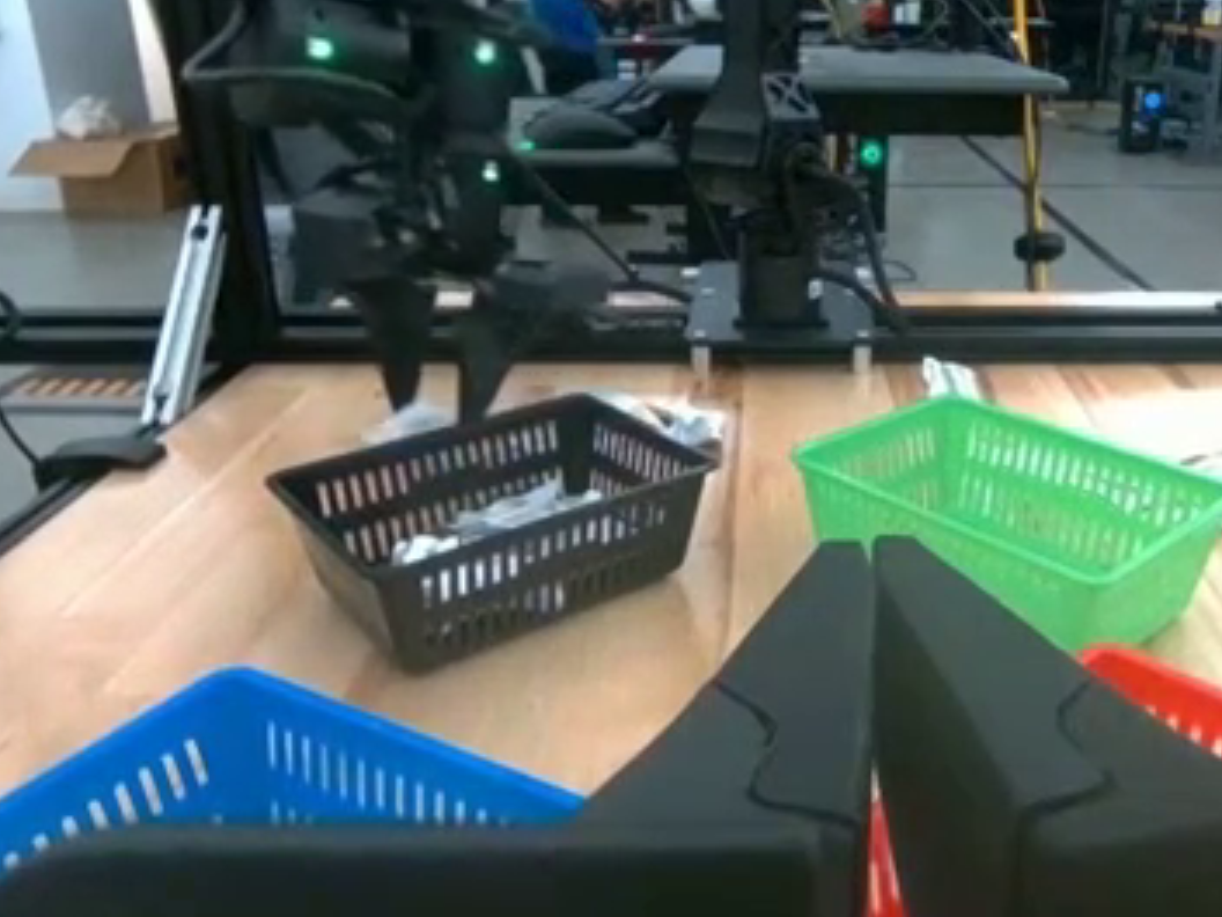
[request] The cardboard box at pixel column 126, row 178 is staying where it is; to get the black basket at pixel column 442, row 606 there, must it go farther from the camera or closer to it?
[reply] farther
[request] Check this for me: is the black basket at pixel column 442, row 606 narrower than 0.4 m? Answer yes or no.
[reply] yes
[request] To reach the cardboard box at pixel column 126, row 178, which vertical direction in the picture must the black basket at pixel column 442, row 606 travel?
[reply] up
